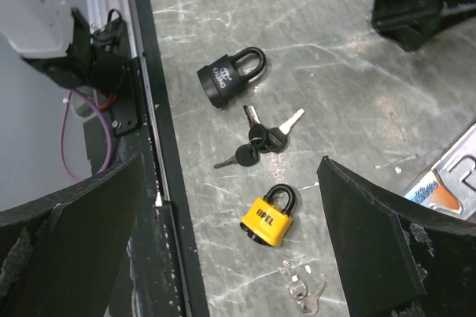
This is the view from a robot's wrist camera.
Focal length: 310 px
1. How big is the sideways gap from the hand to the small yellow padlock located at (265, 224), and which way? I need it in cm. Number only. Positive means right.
+3
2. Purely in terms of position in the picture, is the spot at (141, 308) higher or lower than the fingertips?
lower
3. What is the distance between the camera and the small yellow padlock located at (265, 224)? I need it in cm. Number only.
33
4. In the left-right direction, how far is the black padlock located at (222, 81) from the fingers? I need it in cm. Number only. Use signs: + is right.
-2
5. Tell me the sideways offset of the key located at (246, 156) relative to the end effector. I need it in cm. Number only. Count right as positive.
+1
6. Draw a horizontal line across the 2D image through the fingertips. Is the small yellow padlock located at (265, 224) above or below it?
below
